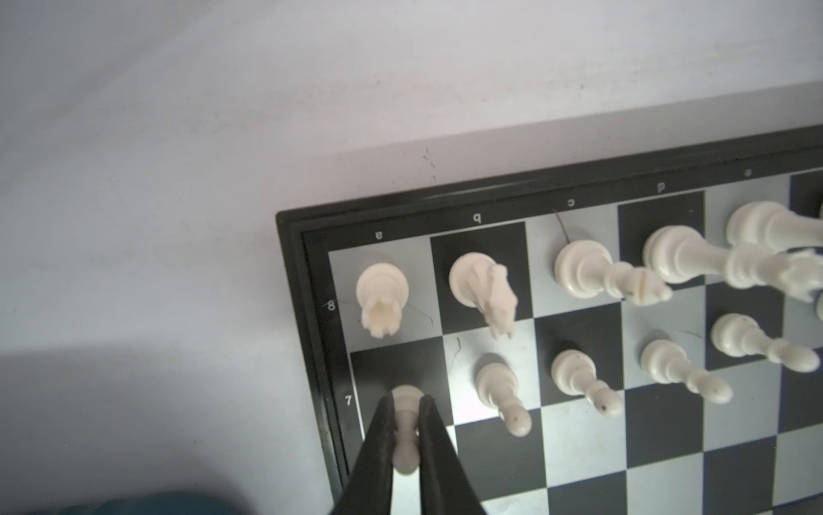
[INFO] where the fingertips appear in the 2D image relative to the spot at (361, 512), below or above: above
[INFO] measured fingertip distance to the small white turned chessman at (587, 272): 0.075m
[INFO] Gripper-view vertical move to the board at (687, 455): down
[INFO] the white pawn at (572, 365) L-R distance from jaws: right: 0.062m
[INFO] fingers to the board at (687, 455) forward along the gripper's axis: 0.012m
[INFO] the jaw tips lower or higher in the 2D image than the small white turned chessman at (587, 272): lower
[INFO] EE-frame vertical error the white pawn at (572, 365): up: 0.004m
